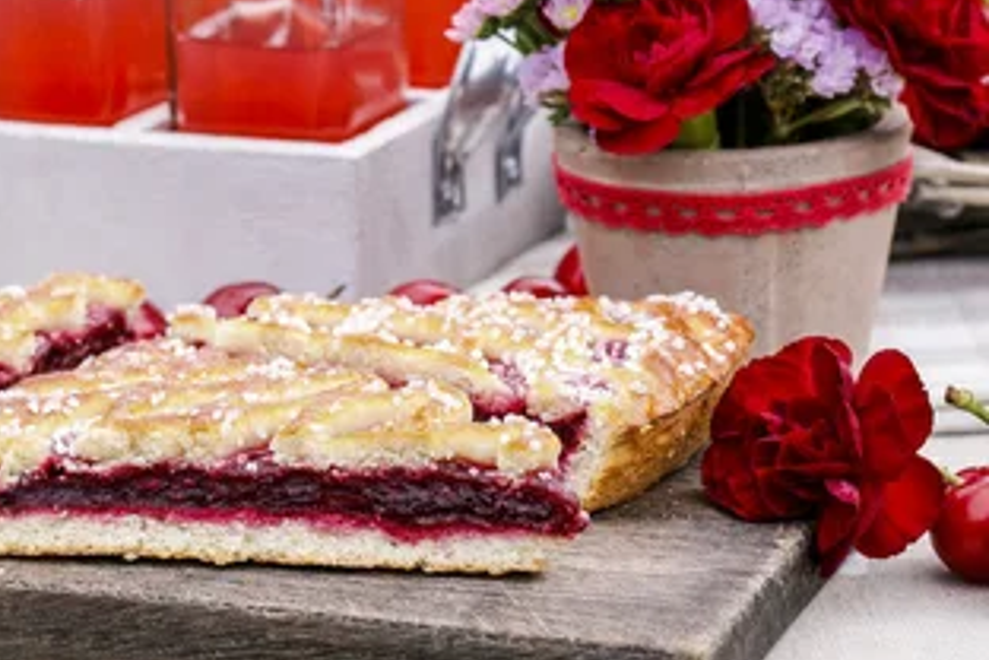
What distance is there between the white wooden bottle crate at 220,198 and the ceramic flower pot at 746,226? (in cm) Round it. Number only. 19
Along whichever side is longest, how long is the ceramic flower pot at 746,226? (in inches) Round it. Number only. 4
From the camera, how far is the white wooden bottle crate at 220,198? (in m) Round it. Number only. 1.46
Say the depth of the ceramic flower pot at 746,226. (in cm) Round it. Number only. 137
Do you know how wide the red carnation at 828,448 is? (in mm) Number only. 60
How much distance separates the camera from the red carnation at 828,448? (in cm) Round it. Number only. 123
